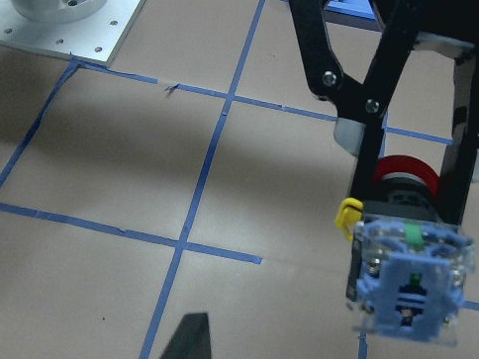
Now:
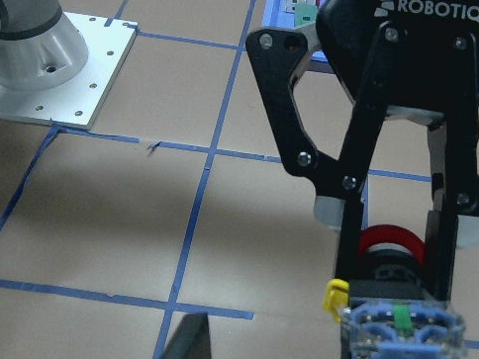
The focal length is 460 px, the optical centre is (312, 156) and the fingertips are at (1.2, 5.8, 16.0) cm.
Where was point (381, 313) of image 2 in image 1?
[393, 229]
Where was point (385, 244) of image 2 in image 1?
[401, 173]
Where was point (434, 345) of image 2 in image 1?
[444, 259]
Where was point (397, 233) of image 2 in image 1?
[413, 165]
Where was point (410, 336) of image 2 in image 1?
[420, 250]
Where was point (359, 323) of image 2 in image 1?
[371, 236]
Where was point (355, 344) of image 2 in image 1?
[367, 252]
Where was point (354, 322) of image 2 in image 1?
[366, 233]
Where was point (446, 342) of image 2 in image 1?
[455, 259]
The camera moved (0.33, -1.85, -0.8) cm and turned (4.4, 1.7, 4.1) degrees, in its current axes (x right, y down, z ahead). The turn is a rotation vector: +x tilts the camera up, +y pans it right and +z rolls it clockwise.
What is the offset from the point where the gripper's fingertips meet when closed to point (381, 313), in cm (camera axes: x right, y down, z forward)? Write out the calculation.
Match in image 1: (393, 229)
Lens distortion: small
Without the rotation = (393, 229) rotated by (-4.4, -1.7, -4.1) degrees = (386, 260)
Parallax in y = 260 − 313 = -53 px
Pixels from centre = 260 − 156 = 104 px
Depth = (focal length × move down − pixels from centre × move ahead) / parallax = (460 × (-1.85) − 104 × (-0.8)) / (-53) = (-851 − (-83.2)) / (-53) = -767.8 / (-53) = 14.5 cm
Right of the camera = (x − centre x) × depth / focal length = (381 − 312) × 14.5 / 460 = 2.2 cm
Down from the camera = (y − centre y) × depth / focal length = (313 − 156) × 14.5 / 460 = 4.9 cm
Offset = (right, down, depth) − fingertips = (2.2, 4.9, 14.5) − (1.2, 5.8, 16.0) = (1.0, -0.9, -1.5) cm
Would closing now pinch that exact spot? yes
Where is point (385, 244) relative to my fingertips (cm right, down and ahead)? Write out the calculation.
Match in image 1: (401, 173)
Lens distortion: small
Without the rotation = (401, 173) rotated by (-4.4, -1.7, -4.1) degrees = (390, 202)
Parallax in y = 202 − 244 = -42 px
Pixels from centre = 202 − 156 = 46 px
Depth = (focal length × move down − pixels from centre × move ahead) / parallax = (460 × (-1.85) − 46 × (-0.8)) / (-42) = (-851 − (-36.8)) / (-42) = -814.2 / (-42) = 19.4 cm
Right of the camera = (x − centre x) × depth / focal length = (385 − 312) × 19.4 / 460 = 3.1 cm
Down from the camera = (y − centre y) × depth / focal length = (244 − 156) × 19.4 / 460 = 3.7 cm
Offset = (right, down, depth) − fingertips = (3.1, 3.7, 19.4) − (1.2, 5.8, 16.0) = (1.9, -2.1, 3.4) cm
Would closing now pinch that exact spot? no
